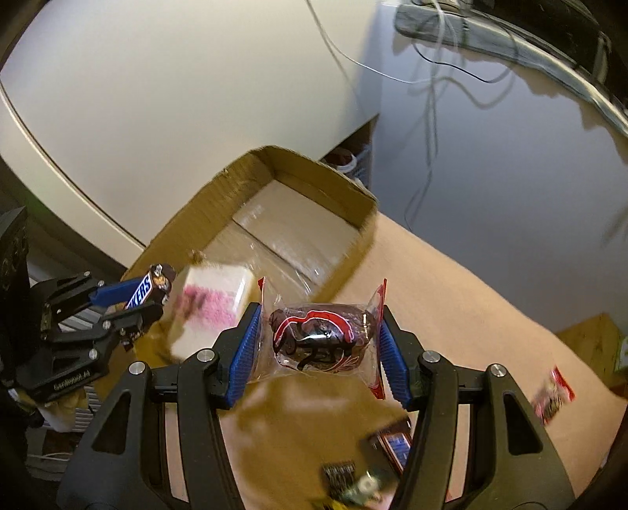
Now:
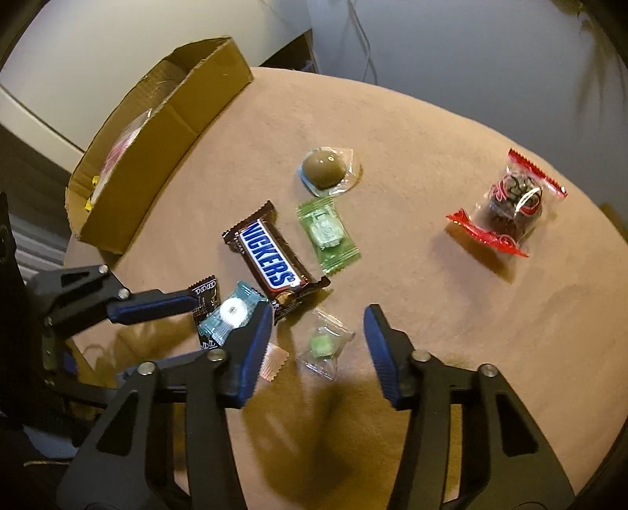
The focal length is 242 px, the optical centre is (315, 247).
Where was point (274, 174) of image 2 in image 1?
hidden
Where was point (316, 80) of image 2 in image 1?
[445, 273]
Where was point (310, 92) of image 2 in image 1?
[441, 293]
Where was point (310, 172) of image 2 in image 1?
hidden
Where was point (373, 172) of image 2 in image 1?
hidden
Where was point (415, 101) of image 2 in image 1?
[514, 316]
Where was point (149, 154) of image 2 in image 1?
hidden
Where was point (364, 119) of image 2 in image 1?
[481, 340]
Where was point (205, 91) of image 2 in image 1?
[343, 273]
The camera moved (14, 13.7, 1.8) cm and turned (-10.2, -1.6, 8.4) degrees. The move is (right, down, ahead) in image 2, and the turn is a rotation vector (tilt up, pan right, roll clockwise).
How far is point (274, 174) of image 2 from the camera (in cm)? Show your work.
Match in image 1: hidden, so can't triangulate
Depth by eye ≈ 17.7 cm
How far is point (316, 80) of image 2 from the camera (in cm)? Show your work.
Match in image 1: (445, 273)
Lens distortion: too large to triangulate
Depth by eye ≈ 20.2 cm
